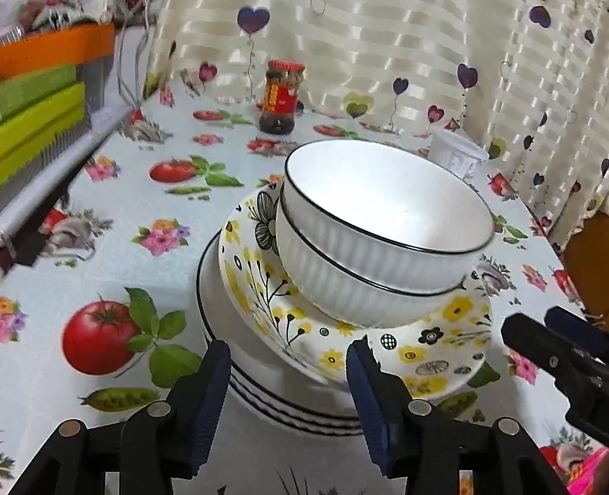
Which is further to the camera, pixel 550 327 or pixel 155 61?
pixel 155 61

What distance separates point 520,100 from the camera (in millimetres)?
615

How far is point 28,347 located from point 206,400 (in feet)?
0.65

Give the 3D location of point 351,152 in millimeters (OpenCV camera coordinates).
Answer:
(31, -63, 199)

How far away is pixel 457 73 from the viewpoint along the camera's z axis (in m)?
0.62

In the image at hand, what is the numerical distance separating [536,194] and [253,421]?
3.682 feet

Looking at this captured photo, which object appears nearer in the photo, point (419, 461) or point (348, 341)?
point (419, 461)

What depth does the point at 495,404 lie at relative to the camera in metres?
0.21

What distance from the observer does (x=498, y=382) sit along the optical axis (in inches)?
8.86

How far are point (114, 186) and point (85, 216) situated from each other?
0.218 ft

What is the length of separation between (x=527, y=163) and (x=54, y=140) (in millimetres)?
1190

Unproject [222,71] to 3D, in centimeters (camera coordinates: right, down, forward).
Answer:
(-17.1, -38.7, 58.6)

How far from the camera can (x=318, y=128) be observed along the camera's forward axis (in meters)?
0.61

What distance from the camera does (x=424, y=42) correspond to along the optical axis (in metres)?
0.56

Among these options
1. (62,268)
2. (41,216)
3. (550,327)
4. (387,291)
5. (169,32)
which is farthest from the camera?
(169,32)

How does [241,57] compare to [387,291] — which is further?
[241,57]

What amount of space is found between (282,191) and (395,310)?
79 millimetres

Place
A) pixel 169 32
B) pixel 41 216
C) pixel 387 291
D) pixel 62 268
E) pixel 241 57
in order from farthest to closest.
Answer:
pixel 241 57
pixel 169 32
pixel 41 216
pixel 62 268
pixel 387 291

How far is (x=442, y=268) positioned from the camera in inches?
4.83

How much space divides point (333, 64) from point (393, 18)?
18.0cm

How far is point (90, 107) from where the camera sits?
52.4 cm

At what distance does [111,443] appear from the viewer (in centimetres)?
6.0

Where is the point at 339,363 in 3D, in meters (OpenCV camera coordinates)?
(0.020, 0.065, 0.167)
